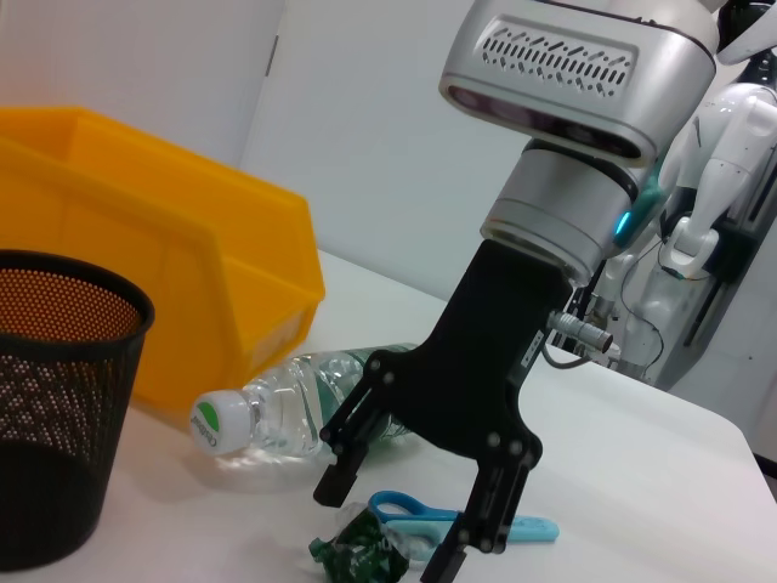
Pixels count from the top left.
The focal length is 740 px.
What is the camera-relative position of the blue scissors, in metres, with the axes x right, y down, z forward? (0.026, 0.124, 0.402)
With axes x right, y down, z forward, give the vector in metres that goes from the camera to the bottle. (-0.054, 0.064, 0.399)
